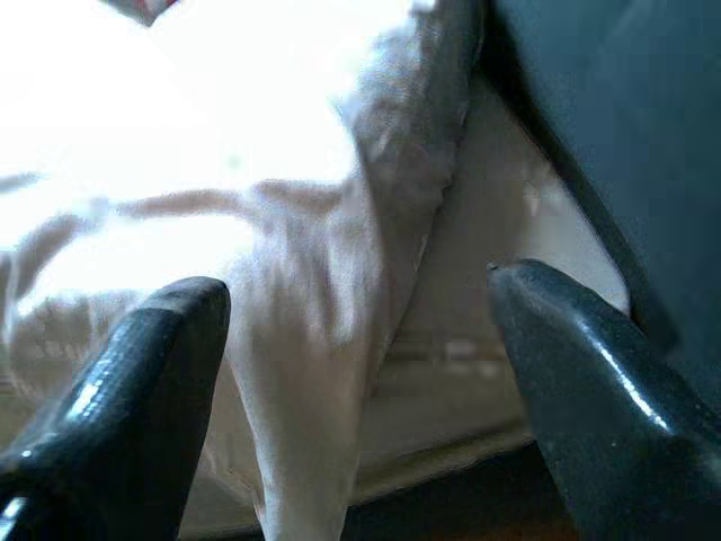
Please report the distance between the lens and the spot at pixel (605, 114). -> 34.5 cm
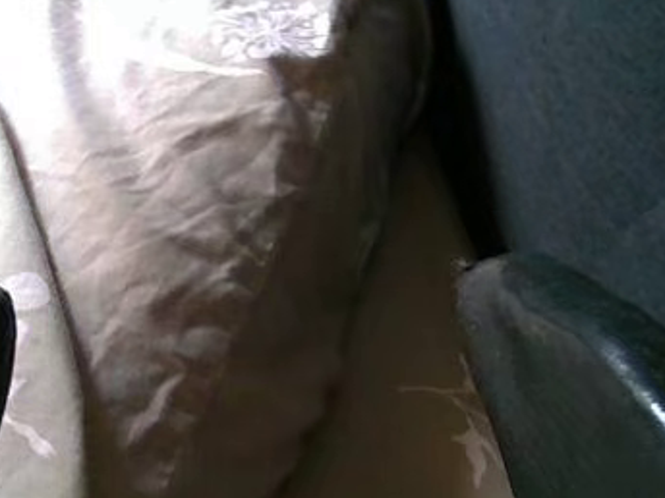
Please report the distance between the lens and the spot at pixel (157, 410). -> 23.9 cm
